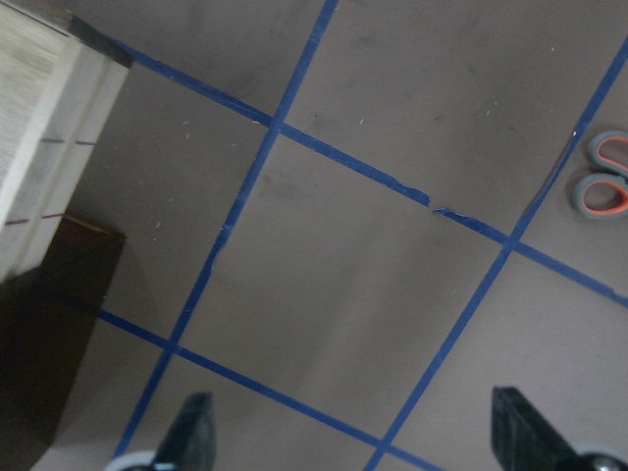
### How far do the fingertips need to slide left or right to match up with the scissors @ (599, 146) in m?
Right 0.227 meters.

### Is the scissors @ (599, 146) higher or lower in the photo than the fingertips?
Higher.

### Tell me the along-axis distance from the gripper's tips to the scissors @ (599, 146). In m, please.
0.242 meters.

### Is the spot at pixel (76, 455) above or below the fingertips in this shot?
Below.

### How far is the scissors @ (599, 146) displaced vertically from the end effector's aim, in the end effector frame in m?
Up 0.110 meters.

